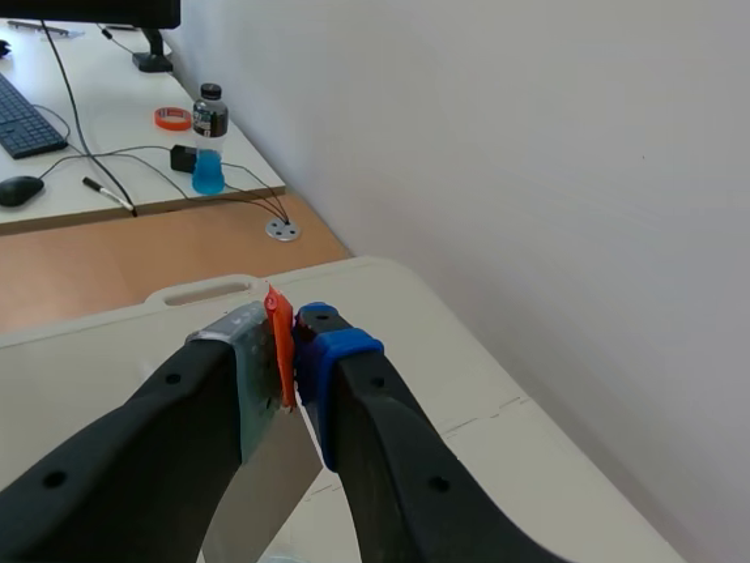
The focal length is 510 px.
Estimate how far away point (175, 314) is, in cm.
56.2
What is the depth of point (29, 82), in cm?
126.3
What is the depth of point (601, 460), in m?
0.67
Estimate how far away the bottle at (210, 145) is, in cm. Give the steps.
Physical size ≈ 22.5 cm
Opposite edges: (210, 84), (210, 193)
Apparent size = 193 − 84 = 109 px
Depth = focal length × physical size ÷ apparent size = 510 × 22.5 ÷ 109 = 105.3 cm
